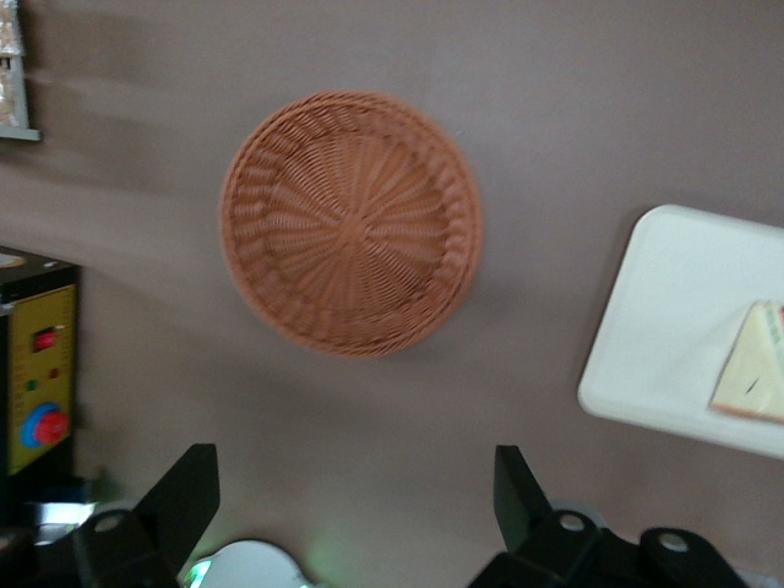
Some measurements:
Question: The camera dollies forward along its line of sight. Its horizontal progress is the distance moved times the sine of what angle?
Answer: 15°

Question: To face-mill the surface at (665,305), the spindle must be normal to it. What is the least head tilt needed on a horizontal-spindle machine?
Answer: 90°

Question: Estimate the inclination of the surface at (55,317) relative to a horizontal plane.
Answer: 88°

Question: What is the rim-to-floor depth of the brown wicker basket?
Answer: 0.048 m

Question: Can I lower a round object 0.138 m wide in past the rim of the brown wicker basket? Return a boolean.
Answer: true

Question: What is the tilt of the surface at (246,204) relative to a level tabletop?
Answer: 58°

